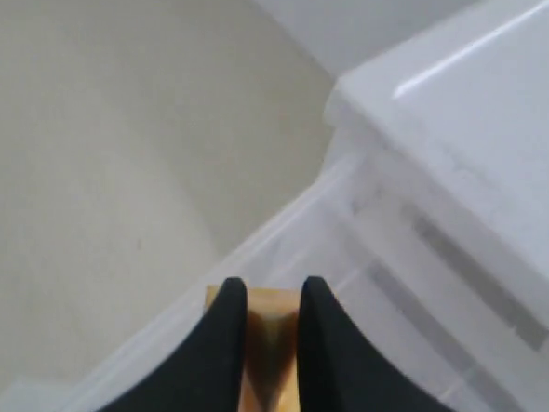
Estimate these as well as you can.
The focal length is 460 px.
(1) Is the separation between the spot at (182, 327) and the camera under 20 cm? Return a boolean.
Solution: False
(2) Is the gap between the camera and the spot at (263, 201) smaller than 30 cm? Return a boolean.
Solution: False
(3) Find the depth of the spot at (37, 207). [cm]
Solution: 41.2 cm
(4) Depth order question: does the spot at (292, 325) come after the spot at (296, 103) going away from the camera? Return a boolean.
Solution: False
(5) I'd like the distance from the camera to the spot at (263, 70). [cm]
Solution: 55.7 cm
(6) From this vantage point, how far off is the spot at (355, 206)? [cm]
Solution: 25.0 cm
